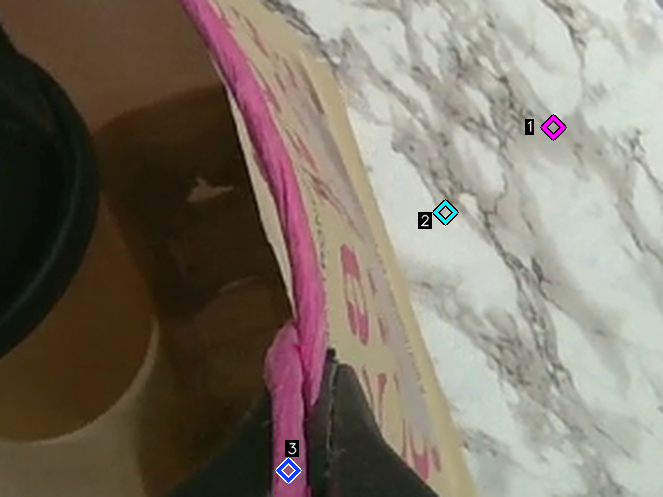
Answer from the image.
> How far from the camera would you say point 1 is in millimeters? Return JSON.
{"value_mm": 530}
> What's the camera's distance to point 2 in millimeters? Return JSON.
{"value_mm": 489}
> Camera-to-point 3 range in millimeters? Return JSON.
{"value_mm": 99}
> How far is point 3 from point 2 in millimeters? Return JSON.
{"value_mm": 398}
